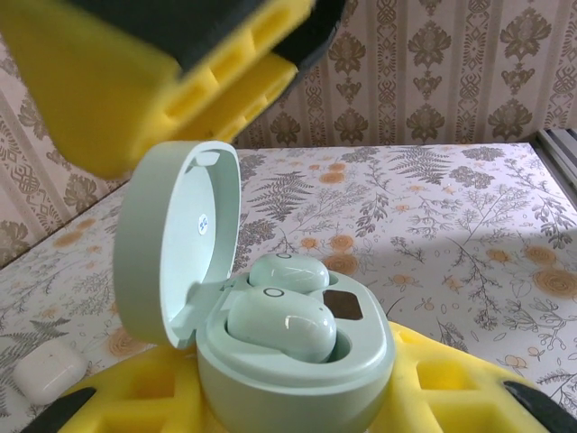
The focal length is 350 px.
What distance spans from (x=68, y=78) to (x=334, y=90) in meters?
0.668

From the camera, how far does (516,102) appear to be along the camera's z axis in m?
0.597

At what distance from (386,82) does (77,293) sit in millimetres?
590

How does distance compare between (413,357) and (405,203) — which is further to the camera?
(405,203)

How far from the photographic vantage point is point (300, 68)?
0.392 ft

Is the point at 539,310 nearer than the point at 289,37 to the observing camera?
No

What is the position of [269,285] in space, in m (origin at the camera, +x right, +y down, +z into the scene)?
(-0.005, 0.017, 0.086)

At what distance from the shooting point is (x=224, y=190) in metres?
0.100

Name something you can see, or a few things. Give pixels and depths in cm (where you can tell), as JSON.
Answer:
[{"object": "lid", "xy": [171, 244]}, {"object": "wireless bluetooth earbuds", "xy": [281, 323], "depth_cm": 6.0}, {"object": "open charging case", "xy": [297, 370], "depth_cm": 5.5}]

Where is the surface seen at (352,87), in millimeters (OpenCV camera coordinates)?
(115, -247, 666)

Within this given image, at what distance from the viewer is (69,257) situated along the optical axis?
47.3 centimetres

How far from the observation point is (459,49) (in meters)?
0.580

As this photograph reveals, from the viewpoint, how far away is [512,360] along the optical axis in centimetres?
26.0

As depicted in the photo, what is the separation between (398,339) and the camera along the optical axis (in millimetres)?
74

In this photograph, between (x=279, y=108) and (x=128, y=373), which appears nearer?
(x=128, y=373)

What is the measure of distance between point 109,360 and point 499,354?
0.328m

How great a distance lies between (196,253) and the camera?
0.287ft

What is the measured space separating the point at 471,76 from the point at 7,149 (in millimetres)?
731
